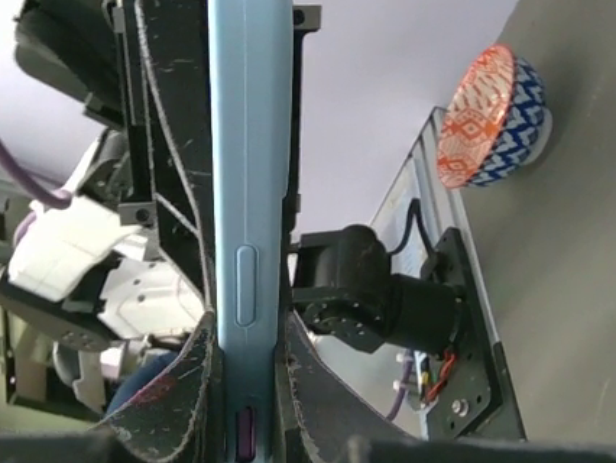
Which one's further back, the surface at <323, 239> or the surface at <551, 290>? The surface at <323, 239>
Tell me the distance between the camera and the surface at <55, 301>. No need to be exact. Roughly 487 millimetres
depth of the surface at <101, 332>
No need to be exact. Roughly 514 millimetres
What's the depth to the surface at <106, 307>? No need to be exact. Roughly 507 millimetres
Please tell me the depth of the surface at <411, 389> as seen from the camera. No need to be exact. Roughly 550 millimetres
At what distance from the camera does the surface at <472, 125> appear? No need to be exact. Roughly 499 millimetres
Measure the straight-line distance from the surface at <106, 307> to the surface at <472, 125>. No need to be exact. Roughly 363 millimetres
